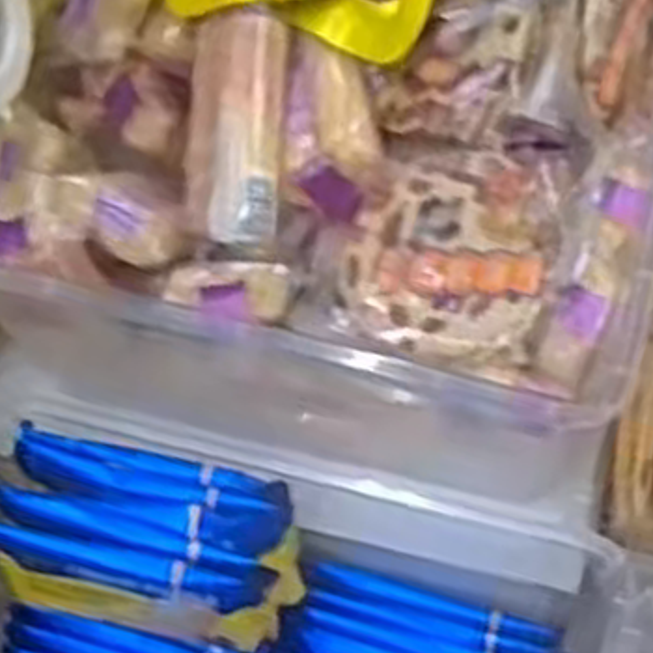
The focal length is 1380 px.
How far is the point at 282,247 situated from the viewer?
0.601 metres

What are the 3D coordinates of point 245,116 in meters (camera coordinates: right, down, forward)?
(-0.033, -0.086, 0.582)

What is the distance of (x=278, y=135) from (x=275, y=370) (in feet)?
0.326

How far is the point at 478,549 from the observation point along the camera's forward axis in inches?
24.88

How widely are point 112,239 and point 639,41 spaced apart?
0.238 meters

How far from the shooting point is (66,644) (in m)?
0.647

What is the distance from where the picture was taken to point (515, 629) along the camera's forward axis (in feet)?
2.069

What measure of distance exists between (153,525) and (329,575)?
87 mm

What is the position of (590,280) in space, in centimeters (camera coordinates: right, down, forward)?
(11.0, -1.9, 57.3)

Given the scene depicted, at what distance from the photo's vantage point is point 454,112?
591 millimetres

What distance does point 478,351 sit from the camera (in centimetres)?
55.2

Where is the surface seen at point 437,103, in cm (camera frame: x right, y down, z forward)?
(4.8, -9.5, 59.4)

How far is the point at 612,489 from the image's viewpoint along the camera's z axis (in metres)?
0.606

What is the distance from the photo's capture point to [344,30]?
0.594 metres

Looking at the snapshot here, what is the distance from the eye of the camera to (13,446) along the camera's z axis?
62.9cm
